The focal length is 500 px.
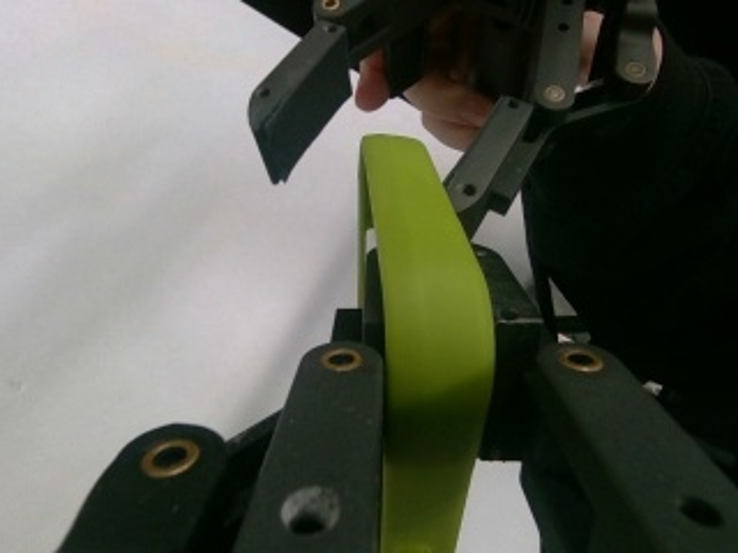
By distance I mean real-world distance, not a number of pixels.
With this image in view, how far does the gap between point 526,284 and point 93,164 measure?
1.005ft

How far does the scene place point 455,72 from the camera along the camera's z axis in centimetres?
18.8

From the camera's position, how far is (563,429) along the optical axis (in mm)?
64

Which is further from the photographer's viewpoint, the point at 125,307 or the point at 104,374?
the point at 125,307

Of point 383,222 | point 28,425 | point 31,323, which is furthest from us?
point 31,323

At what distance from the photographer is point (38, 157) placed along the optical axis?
0.263m

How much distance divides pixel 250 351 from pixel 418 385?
0.619 feet

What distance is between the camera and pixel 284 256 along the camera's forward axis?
0.297 meters

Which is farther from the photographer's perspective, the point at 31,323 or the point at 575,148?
the point at 575,148

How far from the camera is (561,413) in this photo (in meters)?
0.065

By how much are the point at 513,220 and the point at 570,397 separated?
15.63 inches

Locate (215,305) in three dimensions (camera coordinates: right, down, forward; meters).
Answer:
(-0.078, 0.015, 0.256)

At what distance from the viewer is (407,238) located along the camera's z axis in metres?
0.085

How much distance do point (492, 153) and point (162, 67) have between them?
0.316 metres

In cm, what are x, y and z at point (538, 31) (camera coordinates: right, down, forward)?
(4.8, -6.9, 13.9)

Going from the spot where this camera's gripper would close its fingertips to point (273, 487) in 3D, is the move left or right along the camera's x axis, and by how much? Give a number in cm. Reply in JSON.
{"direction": "left", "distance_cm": 2.2}

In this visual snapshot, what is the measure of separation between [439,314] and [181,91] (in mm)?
334

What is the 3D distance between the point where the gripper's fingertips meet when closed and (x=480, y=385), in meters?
0.040

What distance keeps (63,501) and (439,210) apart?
17.5cm

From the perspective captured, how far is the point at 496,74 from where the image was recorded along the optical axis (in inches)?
6.98

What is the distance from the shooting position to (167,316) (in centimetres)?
24.1

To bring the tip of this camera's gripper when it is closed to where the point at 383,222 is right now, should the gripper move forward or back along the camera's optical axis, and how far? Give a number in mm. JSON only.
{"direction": "back", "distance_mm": 21}

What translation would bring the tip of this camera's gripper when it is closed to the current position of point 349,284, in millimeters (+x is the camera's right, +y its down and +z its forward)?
(-24, 3, 195)

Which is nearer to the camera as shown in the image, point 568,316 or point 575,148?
point 575,148

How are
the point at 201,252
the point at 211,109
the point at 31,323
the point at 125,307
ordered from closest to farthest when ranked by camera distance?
the point at 31,323
the point at 125,307
the point at 201,252
the point at 211,109

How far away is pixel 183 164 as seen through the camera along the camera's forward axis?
0.307 metres

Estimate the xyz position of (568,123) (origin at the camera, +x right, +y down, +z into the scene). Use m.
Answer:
(0.051, -0.039, 0.127)
